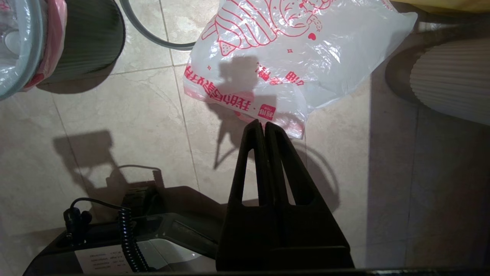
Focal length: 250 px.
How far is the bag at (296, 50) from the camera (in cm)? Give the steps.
Actual size ≈ 33.4 cm
Edges: (213, 17), (363, 78)
Size in pixels = √((363 - 213)² + (78 - 17)²) = 162 px
Depth = focal length · actual size / size in pixels = 250 · 33.4 / 162 = 51.5 cm
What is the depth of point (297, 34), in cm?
47.8
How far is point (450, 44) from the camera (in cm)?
47.5
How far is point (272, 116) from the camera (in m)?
0.571
